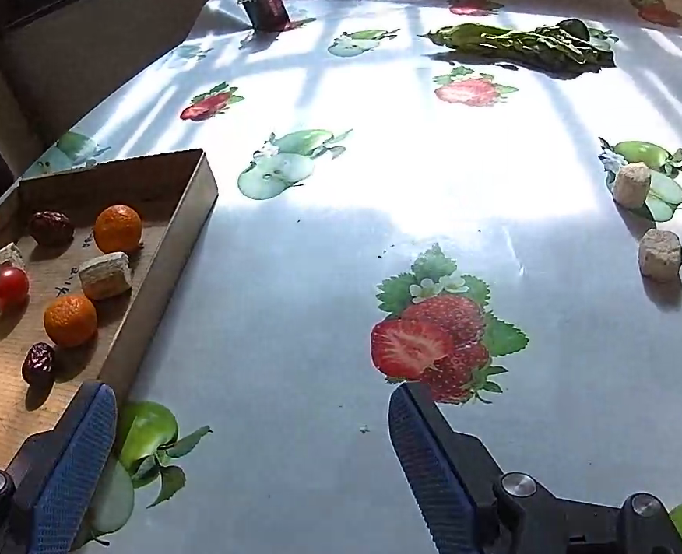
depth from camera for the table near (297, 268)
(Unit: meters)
0.271
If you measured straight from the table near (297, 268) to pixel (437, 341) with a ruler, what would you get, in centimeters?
9.3
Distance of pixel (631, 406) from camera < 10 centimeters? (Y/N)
N
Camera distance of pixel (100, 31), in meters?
1.387
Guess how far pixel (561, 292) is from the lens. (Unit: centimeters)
22.7
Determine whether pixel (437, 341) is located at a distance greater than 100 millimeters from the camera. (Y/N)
Y
